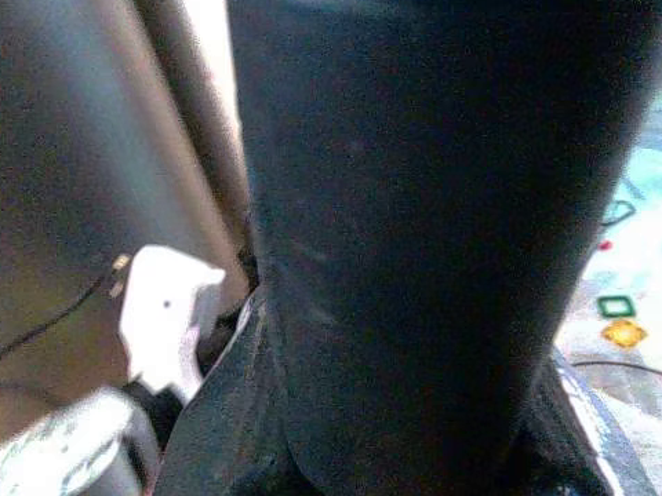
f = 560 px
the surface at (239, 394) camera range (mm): 63
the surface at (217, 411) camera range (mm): 63
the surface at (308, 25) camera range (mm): 53
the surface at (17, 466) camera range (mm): 265
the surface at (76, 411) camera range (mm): 292
